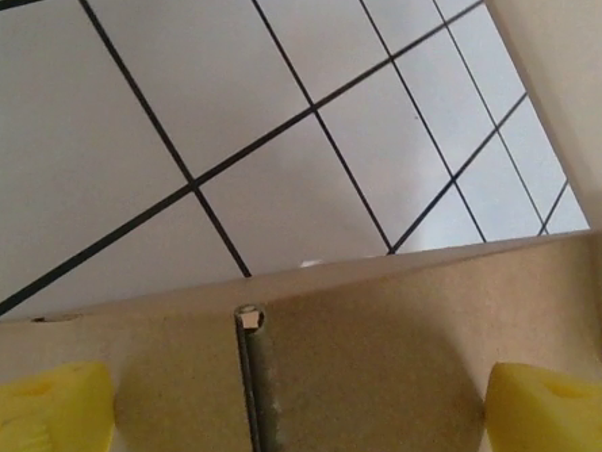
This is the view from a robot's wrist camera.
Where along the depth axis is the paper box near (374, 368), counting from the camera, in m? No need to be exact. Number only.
0.08

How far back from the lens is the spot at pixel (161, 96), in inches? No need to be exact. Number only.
10

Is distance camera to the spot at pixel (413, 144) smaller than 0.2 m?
no

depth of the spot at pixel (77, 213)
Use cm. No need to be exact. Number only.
21

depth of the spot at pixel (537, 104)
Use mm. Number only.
549

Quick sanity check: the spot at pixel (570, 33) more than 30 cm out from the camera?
yes

